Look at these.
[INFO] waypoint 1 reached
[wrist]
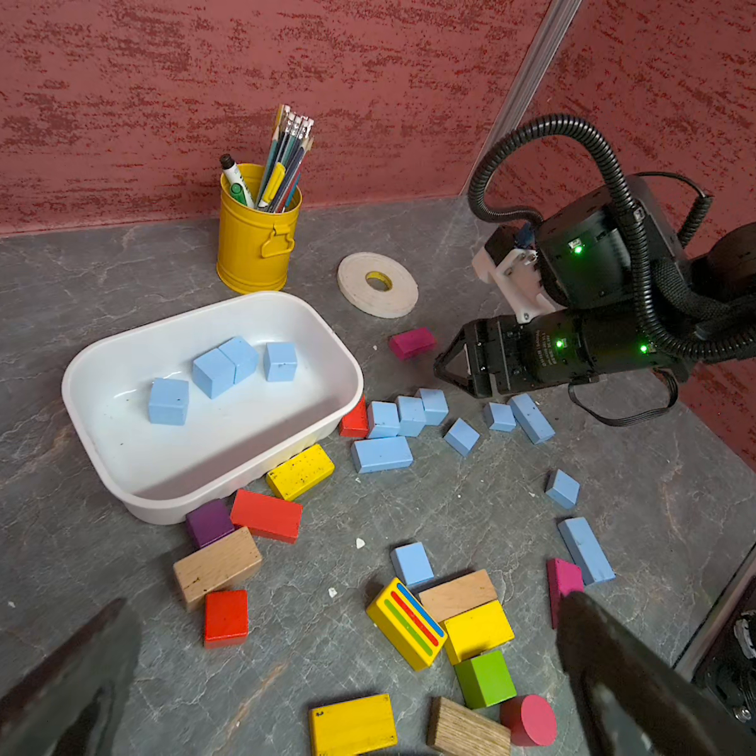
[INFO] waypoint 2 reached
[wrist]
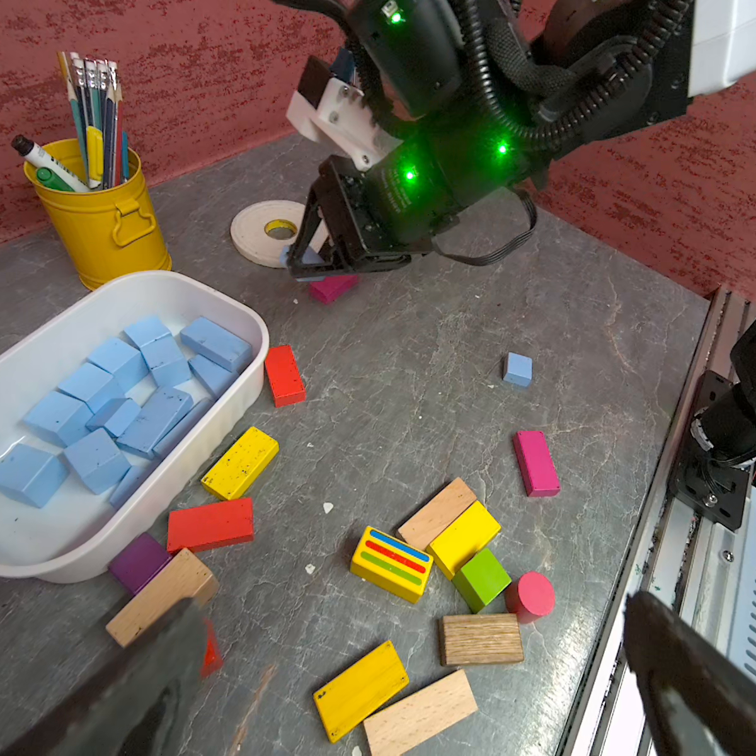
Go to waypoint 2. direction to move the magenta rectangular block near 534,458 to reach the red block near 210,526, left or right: left
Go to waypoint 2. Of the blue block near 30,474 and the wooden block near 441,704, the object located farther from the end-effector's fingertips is the blue block.
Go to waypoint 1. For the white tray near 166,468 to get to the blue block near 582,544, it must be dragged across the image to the right.
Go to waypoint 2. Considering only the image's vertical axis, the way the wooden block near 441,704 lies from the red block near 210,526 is down.
